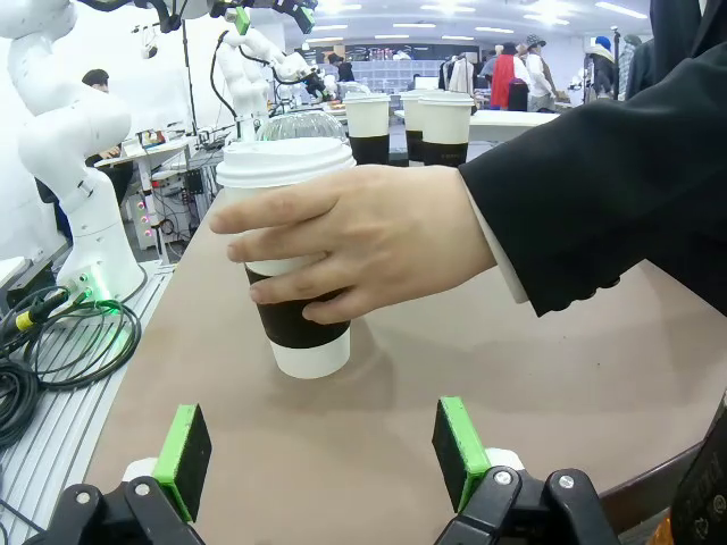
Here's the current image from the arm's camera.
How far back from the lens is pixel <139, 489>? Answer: Close to 87 millimetres.
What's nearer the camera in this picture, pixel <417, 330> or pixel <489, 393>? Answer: It's pixel <489, 393>.
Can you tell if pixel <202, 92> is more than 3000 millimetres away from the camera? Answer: no
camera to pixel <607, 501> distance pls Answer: That's 158 millimetres.
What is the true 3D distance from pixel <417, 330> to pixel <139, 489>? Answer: Around 283 millimetres.
